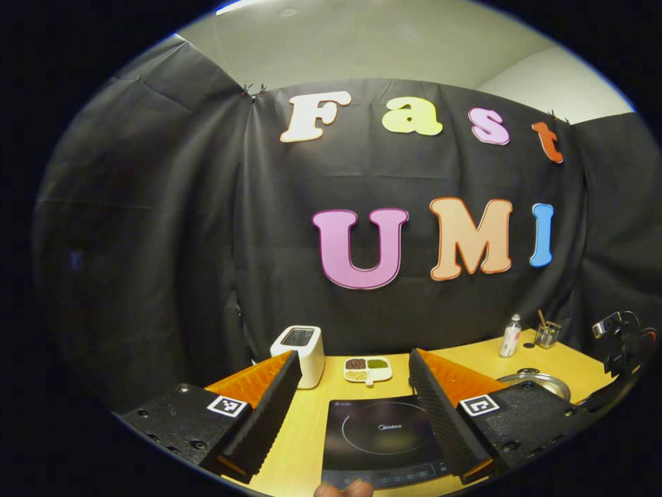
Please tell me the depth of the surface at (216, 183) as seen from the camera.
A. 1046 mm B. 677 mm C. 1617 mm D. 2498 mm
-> B. 677 mm
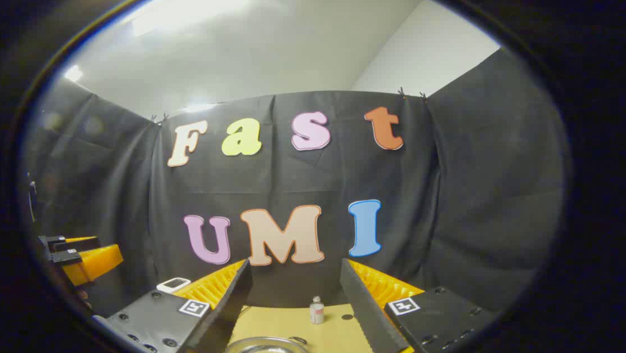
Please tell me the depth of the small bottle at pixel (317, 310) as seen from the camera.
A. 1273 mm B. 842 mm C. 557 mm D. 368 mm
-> C. 557 mm
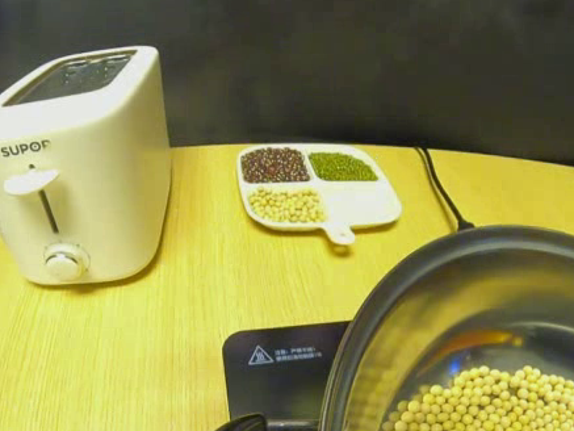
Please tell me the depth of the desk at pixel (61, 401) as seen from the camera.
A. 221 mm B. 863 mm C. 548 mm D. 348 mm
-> A. 221 mm
